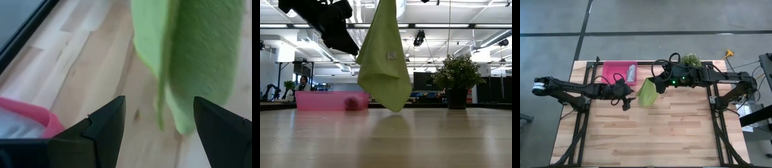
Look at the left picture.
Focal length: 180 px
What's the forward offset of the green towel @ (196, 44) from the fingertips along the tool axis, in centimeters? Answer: Approximately 3cm.
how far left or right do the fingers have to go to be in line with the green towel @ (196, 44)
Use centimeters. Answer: Approximately 3cm to the right.
